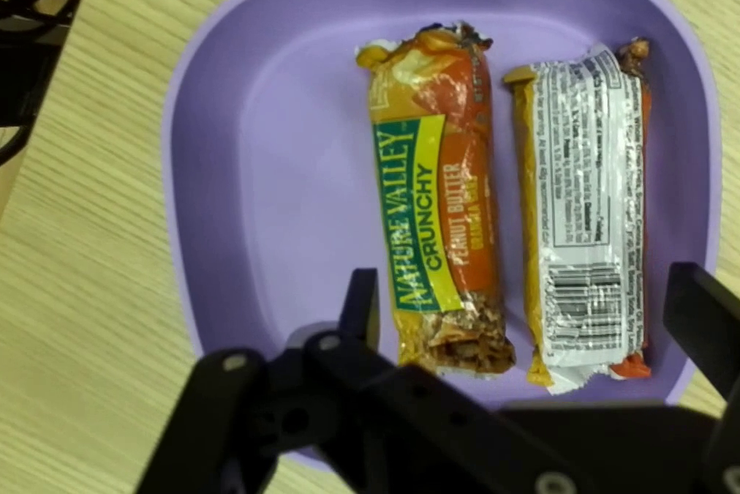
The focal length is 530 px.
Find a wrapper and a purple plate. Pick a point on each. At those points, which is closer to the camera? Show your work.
Wrapper: pixel (428, 84), depth: about 17.0 cm
Purple plate: pixel (266, 130), depth: about 20.7 cm
Depths: 17.0 < 20.7
Closer to the camera: wrapper
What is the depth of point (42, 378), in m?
0.240
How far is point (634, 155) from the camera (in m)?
0.169
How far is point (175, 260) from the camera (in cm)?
18.8
